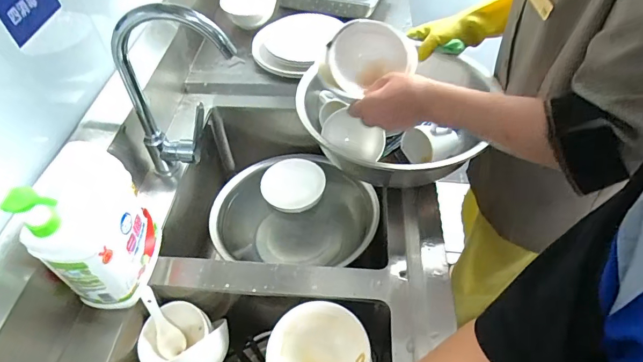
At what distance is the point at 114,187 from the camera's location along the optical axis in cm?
53.1

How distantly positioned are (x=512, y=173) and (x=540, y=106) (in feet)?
0.696

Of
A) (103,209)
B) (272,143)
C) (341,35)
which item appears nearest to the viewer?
(103,209)

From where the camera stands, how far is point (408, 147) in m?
0.781

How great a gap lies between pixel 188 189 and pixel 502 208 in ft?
2.031

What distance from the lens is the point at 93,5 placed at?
766mm

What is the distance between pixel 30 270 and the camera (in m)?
0.534

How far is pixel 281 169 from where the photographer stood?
3.212ft

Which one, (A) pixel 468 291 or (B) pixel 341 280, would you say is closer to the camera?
(B) pixel 341 280

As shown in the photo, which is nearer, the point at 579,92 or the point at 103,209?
the point at 579,92

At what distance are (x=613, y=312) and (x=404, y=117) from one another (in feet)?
1.146

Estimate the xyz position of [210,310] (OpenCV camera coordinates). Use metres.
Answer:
(-0.195, 0.226, 0.704)

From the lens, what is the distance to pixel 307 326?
25.24 inches

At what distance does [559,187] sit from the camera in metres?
0.599

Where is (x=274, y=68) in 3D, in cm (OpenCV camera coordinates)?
(-11.0, -26.2, 93.6)

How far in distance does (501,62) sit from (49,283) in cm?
78.6

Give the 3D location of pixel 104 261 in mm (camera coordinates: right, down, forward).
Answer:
(-274, 102, 507)

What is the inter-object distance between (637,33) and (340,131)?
0.452 metres

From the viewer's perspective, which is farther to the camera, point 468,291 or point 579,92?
point 468,291

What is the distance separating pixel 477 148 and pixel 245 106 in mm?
528

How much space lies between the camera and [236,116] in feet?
3.130

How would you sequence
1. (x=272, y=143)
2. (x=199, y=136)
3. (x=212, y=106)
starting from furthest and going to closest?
(x=272, y=143)
(x=212, y=106)
(x=199, y=136)

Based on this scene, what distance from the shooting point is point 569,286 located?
0.303 m
